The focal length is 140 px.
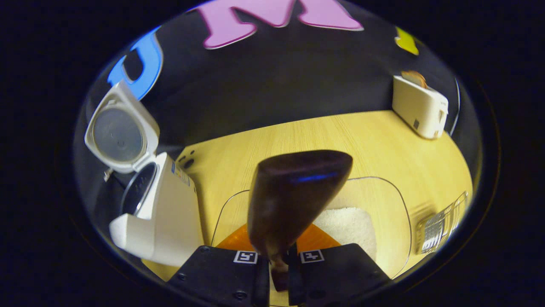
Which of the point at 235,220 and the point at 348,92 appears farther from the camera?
the point at 348,92

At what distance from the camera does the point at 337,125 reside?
14.57 inches

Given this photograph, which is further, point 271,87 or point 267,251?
point 271,87

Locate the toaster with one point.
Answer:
(419,107)

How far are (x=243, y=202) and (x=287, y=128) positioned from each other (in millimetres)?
288

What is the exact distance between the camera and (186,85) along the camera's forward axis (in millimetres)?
263

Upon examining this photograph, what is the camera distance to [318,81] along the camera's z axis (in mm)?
296

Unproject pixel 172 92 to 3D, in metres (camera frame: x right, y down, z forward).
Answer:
(-0.288, -0.211, 0.267)

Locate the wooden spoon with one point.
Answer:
(298, 191)

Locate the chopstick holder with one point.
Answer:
(441,224)

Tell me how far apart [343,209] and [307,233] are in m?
0.128

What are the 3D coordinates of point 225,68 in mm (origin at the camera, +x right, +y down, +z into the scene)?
(-113, -237, 245)

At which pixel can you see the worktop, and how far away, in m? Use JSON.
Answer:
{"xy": [298, 136], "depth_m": 0.387}

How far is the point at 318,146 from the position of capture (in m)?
0.333

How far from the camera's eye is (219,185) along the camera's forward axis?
0.341 m

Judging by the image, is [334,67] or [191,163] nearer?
[334,67]

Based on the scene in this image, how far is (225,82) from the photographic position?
282 millimetres

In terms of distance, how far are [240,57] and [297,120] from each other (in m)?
0.287

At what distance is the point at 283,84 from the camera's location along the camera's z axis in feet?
1.007

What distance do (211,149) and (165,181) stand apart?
33.0 cm

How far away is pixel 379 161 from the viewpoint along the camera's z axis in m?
0.238
